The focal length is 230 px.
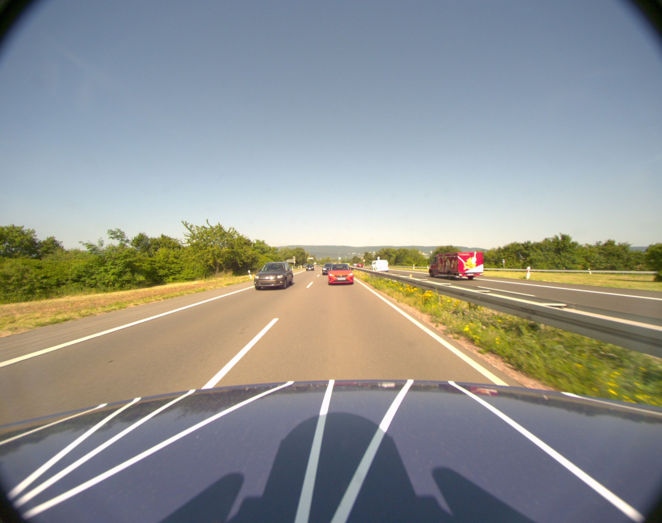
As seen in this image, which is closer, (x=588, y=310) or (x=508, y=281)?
(x=588, y=310)

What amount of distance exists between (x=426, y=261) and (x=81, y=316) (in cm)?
7748

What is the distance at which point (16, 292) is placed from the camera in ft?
62.7

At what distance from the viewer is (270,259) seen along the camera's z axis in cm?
4937

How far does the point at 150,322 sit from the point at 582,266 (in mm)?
73543

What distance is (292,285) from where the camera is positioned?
649 inches

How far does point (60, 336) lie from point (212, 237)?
27891 mm

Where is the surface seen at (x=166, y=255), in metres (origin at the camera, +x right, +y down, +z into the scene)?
(-24.47, -1.29, 34.22)

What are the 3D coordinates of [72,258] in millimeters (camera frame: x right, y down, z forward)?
(-31469, -678, 28130)

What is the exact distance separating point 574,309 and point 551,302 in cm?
151

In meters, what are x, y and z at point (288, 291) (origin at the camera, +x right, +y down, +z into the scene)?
(-2.56, 1.61, 13.62)

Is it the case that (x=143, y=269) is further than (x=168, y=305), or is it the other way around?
(x=143, y=269)

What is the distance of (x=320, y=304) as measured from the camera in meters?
9.13

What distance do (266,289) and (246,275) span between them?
881 inches

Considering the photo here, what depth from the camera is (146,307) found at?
10169 millimetres

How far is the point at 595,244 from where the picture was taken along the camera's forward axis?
5003 centimetres

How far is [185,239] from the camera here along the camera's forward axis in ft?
98.9

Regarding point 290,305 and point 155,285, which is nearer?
point 290,305

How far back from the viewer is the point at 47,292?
2163 centimetres

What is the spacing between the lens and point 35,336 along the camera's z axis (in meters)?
6.14

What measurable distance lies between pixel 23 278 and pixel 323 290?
25.7 meters

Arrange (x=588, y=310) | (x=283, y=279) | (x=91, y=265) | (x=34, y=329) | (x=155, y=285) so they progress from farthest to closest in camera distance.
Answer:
(x=155, y=285) → (x=91, y=265) → (x=283, y=279) → (x=588, y=310) → (x=34, y=329)

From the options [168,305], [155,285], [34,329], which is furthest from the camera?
[155,285]
